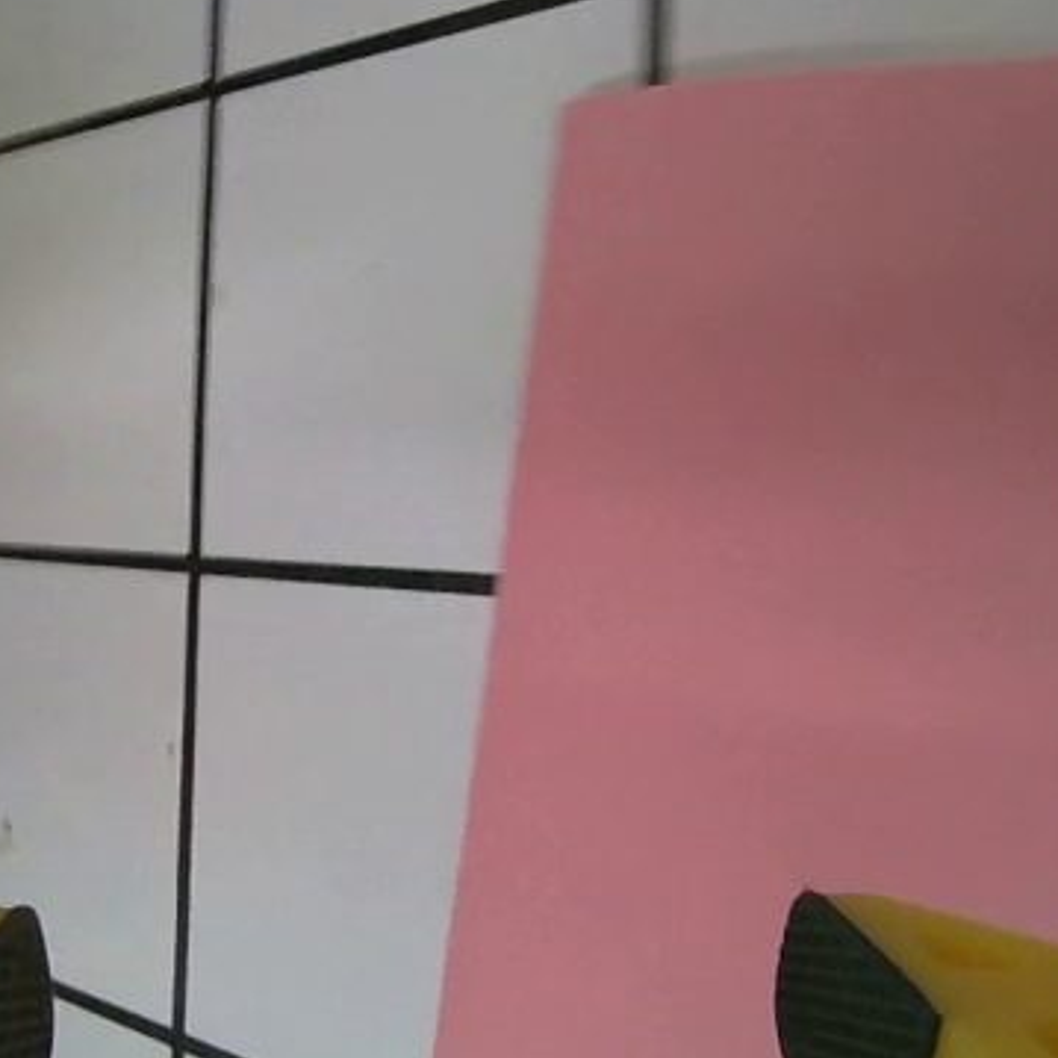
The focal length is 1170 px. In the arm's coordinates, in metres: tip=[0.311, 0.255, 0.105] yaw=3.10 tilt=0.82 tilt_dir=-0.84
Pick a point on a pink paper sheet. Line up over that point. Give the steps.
Pink paper sheet: at (882, 349)
Going straight down, the gripper lands at: (804, 806)
Gap right in the image ≈ 0.015 m
Gap up in the image ≈ 0.065 m
Image right, in the arm's axes = (cos(yaw), sin(yaw)) = (cos(3.10), sin(3.10)) = (-0.999, 0.042)
Image up, in the arm's axes = (-sin(yaw), cos(yaw)) = (-0.042, -0.999)
Move = gap right · image right + gap up · image up = 0.015 · (-0.999, 0.042) + 0.065 · (-0.042, -0.999) = (-0.018, -0.064) m
Goal = tip + move = (0.311, 0.255) + (-0.018, -0.064) = (0.293, 0.191) m
Length of the move = √((-0.018)² + (-0.064)²) = 0.066 m
Lined up already (within 0.02 m)? 0.066 ≥ 0.02, so no
